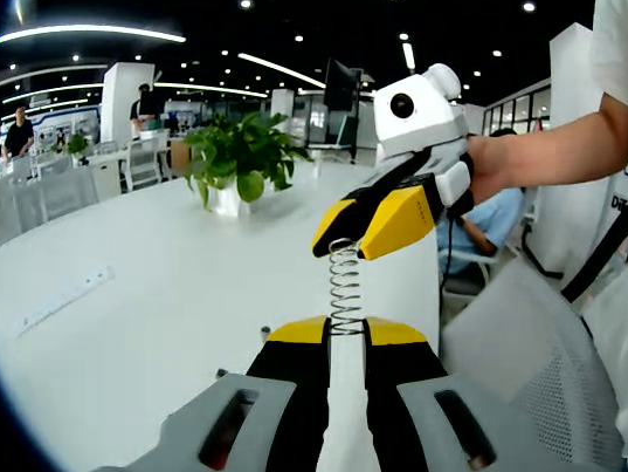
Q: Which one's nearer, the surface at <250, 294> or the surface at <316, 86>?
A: The surface at <250, 294>
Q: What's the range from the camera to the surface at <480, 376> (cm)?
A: About 20.5 centimeters
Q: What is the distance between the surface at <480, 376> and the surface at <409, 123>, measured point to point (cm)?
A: About 28.5 centimeters
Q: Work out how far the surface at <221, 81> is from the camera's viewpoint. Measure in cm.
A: About 537.3 centimeters
